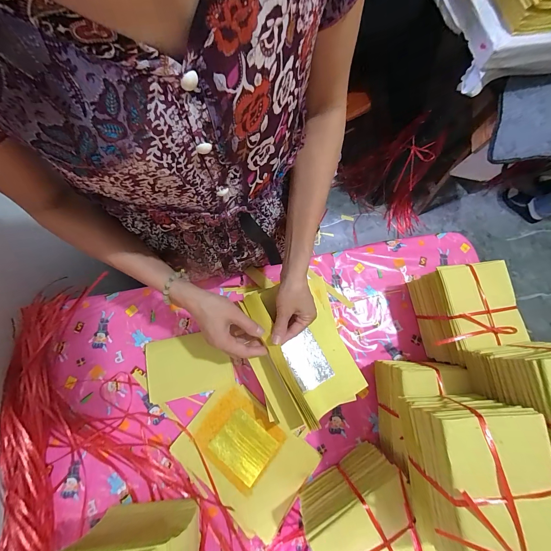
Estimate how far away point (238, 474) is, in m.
0.487
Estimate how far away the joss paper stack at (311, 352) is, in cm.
45.3
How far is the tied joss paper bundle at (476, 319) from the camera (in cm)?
51.0
